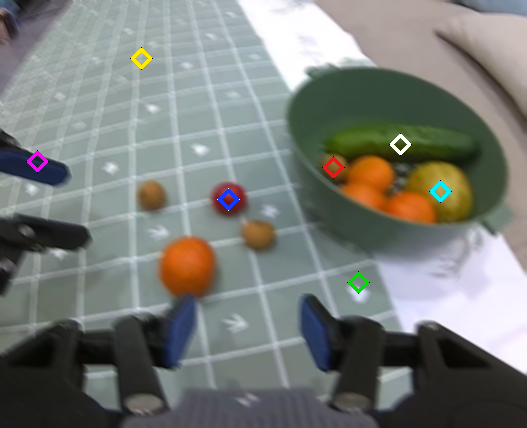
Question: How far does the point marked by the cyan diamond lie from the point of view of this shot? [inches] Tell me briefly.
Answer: Somewhere near 10.1 inches.

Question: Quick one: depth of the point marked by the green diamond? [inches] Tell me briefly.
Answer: I'd estimate 10.8 inches.

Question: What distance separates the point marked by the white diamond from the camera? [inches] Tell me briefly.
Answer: 11.9 inches from the camera.

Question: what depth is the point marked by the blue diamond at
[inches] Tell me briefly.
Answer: Maybe 11.8 inches.

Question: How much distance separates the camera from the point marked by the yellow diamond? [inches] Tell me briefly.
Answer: I'd say 19.5 inches.

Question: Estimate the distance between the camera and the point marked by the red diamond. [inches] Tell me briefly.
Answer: Maybe 12.5 inches.

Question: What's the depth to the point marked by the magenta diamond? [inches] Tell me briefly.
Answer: I'd say 7.7 inches.

